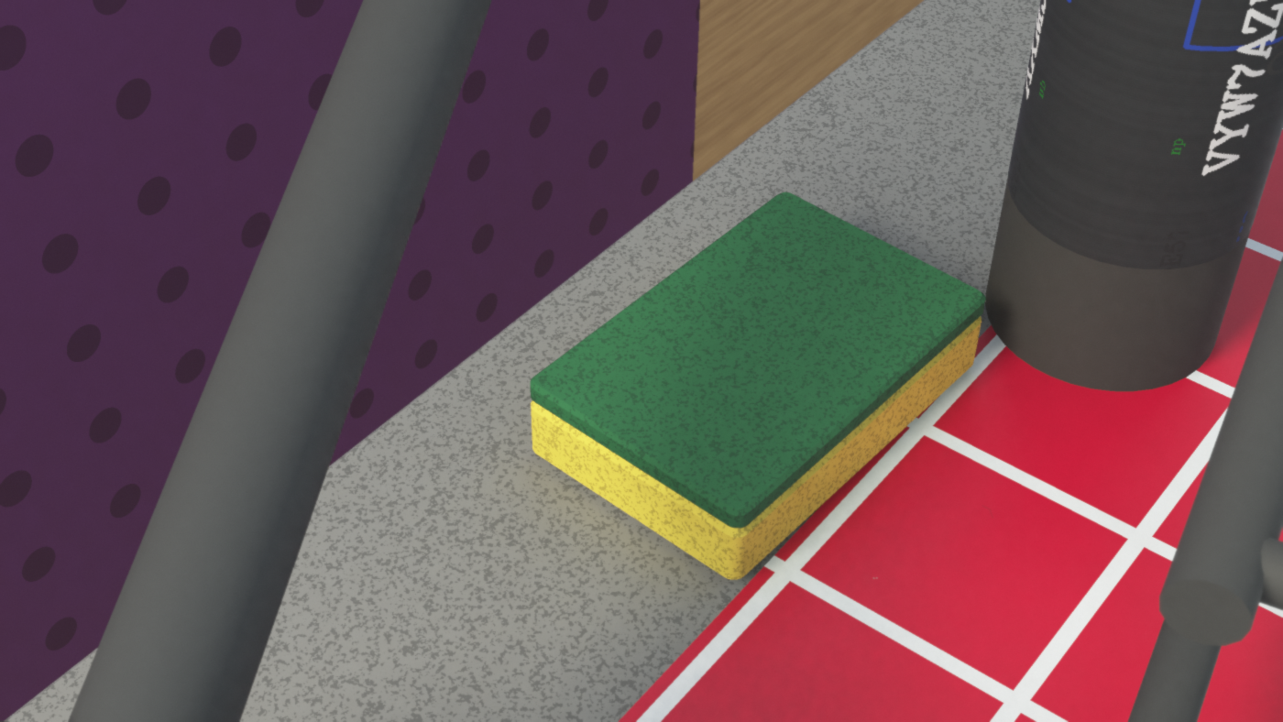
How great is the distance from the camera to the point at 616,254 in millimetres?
494

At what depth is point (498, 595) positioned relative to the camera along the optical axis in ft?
1.33

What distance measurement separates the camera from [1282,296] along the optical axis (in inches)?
9.96

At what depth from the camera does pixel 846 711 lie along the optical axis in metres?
0.38

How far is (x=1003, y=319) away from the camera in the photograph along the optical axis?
46.6cm

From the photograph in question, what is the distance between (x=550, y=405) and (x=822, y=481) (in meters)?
0.07

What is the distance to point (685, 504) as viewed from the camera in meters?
0.40

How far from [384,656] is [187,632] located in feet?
0.48

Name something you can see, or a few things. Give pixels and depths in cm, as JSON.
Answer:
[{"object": "sponge", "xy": [755, 380], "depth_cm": 42.3}]

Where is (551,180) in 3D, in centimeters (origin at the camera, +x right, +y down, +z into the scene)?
(-4.9, -9.7, 98.7)

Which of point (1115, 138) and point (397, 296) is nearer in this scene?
point (1115, 138)

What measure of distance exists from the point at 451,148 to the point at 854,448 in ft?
1.68

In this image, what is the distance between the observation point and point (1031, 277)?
44.8cm

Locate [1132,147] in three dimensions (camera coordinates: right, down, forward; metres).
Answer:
(0.110, -0.048, 0.408)

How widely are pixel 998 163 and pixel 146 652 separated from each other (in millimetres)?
341

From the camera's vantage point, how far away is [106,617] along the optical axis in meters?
0.84

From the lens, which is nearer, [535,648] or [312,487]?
[312,487]
